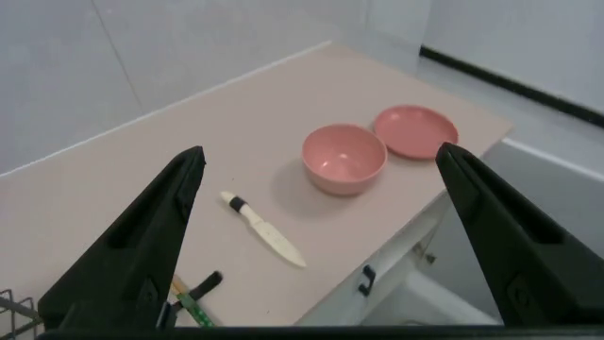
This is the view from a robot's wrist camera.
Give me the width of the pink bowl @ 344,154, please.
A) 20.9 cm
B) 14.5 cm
B
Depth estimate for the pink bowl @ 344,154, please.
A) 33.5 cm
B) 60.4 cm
B
